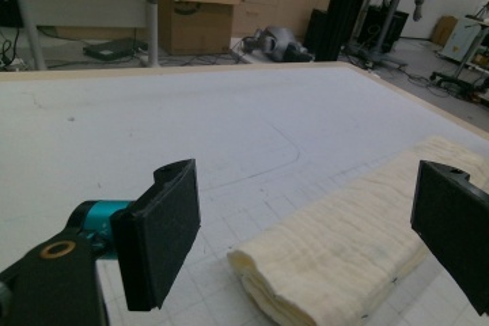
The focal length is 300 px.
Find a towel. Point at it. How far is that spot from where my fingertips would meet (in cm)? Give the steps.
Where the fingertips would meet: pixel (302, 182), depth ≈ 11.4 cm
Towel: pixel (322, 265), depth ≈ 18.0 cm
Forward = object depth - fingertip depth = 18.0 - 11.4 = 6.6 cm
Right of the fingertips ≈ 1.8 cm
Down from the fingertips ≈ 5.5 cm
Distance = √(forward² + right² + down²) = √(6.6² + 1.8² + 5.5²) = 8.8 cm
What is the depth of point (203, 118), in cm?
32.8
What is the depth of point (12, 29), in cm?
203.2
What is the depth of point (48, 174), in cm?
21.6
